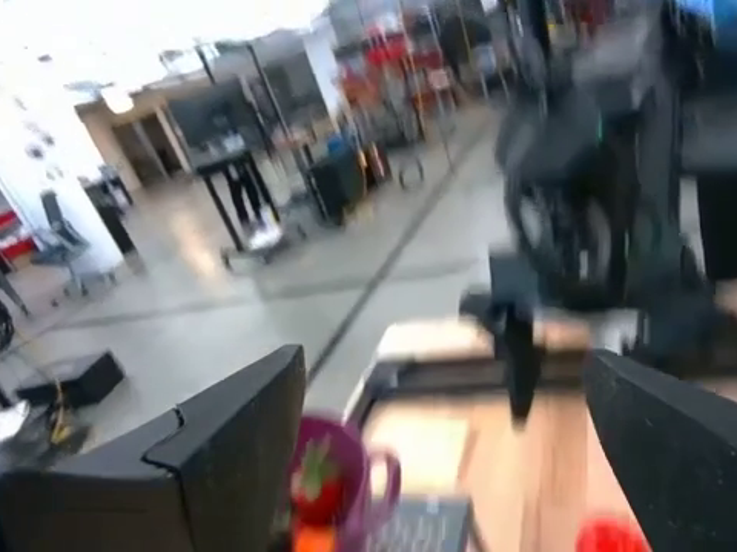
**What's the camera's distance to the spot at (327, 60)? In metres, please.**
Its depth is about 5.111 metres.

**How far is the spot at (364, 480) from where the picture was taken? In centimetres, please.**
Roughly 27.6 centimetres.

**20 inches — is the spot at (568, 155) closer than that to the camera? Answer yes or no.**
Yes.

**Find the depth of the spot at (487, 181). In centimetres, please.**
About 425.1 centimetres.

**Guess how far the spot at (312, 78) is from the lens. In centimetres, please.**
It's 519.7 centimetres away.

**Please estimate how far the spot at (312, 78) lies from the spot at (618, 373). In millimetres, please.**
Estimated: 5542 millimetres.

